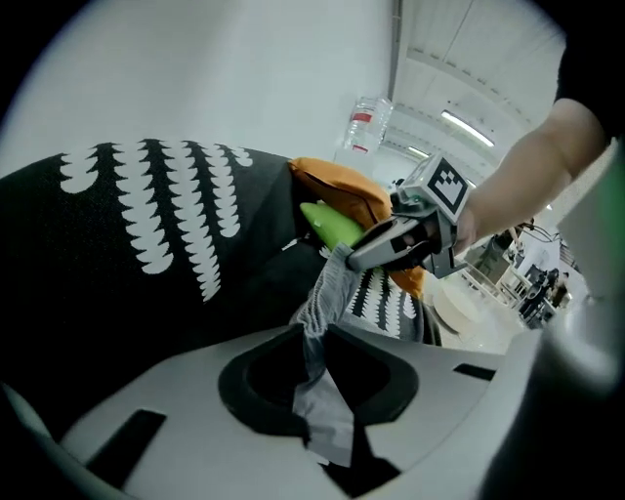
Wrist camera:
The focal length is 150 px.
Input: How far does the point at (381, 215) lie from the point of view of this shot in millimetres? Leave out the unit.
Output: 331
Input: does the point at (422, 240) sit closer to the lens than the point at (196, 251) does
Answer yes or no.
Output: yes
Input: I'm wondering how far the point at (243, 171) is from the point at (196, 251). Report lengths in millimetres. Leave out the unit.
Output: 177
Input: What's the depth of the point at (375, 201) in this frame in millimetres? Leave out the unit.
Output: 335
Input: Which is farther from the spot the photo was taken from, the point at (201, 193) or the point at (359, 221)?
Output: point at (359, 221)
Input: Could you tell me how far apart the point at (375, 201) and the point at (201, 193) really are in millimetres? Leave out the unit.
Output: 358
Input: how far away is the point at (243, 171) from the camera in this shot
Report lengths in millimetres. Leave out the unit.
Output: 258
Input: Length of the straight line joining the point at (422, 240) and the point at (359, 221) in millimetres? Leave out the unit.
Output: 235
